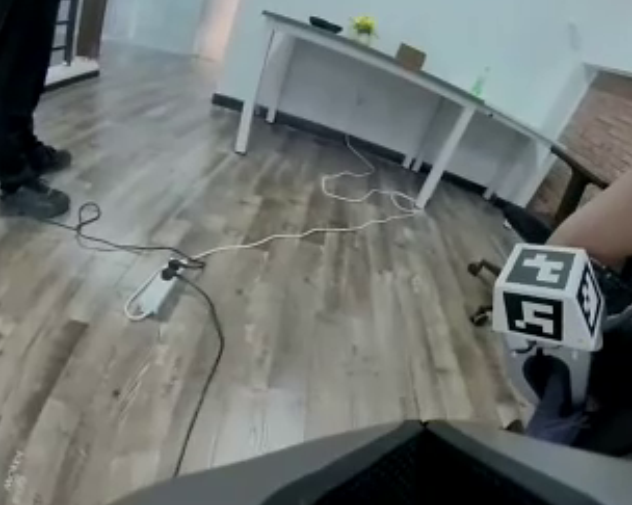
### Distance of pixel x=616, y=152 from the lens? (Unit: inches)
Roughly 51.6in.

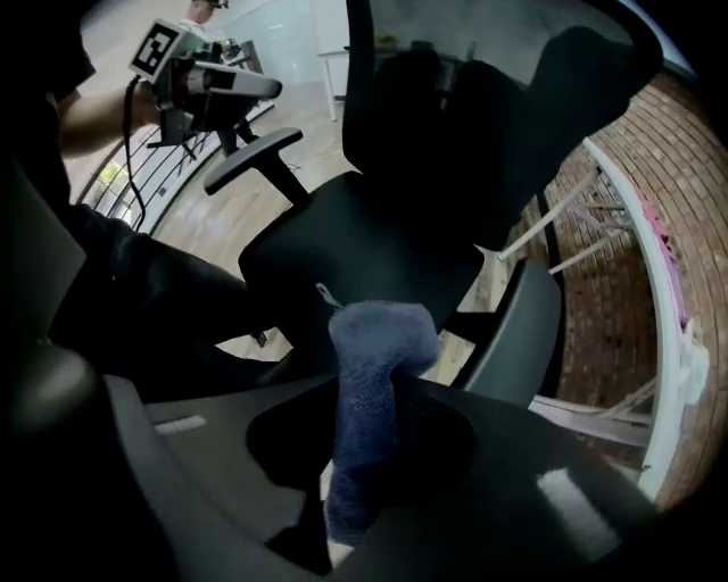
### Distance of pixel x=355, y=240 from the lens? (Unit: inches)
Roughly 15.2in.

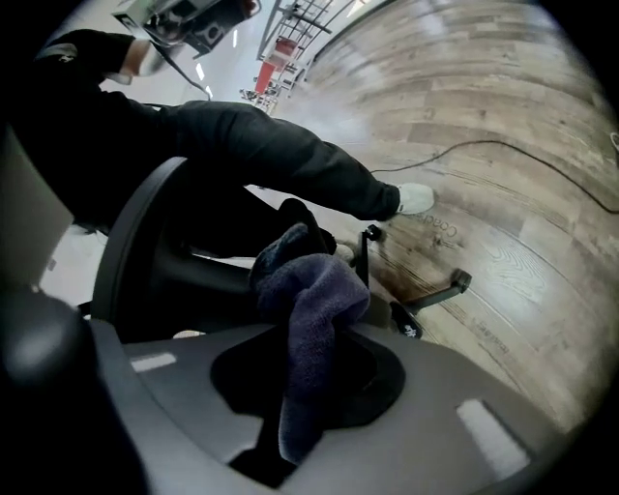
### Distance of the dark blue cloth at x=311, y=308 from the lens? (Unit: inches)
Roughly 3.4in.

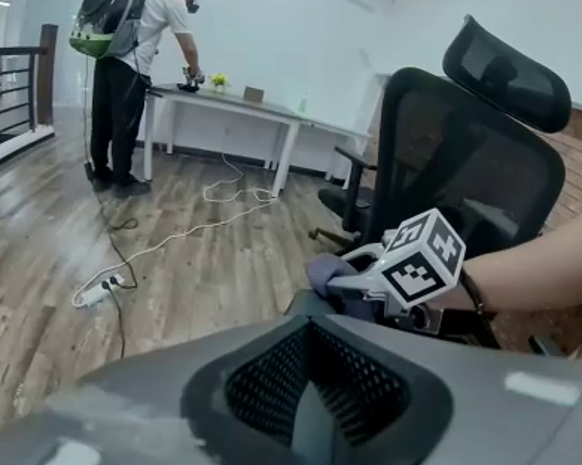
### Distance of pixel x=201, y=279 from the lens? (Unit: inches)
Roughly 42.9in.

